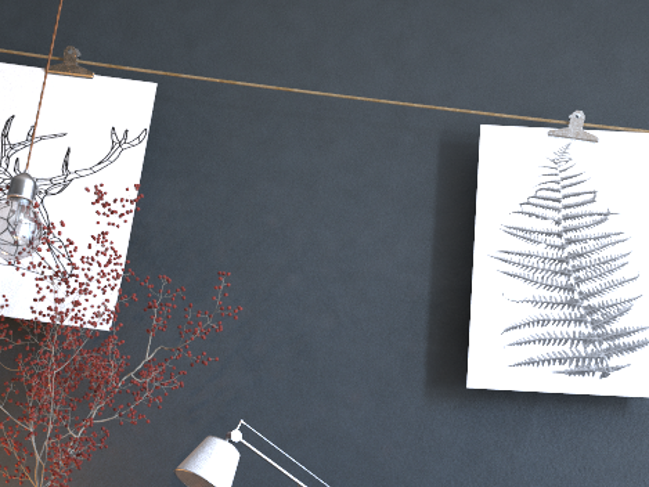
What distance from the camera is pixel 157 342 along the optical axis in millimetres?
2971

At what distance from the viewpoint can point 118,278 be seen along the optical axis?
8.88 feet

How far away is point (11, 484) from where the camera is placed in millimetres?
2870

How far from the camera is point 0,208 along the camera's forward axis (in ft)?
7.76

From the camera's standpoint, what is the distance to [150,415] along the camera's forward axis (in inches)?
115

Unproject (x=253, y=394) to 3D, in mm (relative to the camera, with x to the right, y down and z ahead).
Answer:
(-170, 364, 2932)

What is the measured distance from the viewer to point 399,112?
3.15 meters

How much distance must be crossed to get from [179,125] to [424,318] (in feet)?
2.61

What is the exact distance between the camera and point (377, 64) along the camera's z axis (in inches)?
126

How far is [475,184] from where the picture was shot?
309 cm

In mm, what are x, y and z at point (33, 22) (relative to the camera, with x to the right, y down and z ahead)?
(-757, -573, 3228)

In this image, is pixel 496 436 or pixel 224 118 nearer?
pixel 496 436

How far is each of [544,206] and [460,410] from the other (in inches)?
20.9

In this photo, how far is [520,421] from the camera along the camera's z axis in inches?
115

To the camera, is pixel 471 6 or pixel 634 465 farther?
pixel 471 6

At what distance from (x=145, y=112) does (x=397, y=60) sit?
66 cm

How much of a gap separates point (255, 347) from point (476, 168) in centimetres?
72

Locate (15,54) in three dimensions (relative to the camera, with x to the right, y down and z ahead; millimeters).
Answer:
(-798, -487, 3202)

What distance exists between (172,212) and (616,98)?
3.82ft

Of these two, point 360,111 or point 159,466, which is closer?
point 159,466

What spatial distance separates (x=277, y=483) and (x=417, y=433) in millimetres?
352
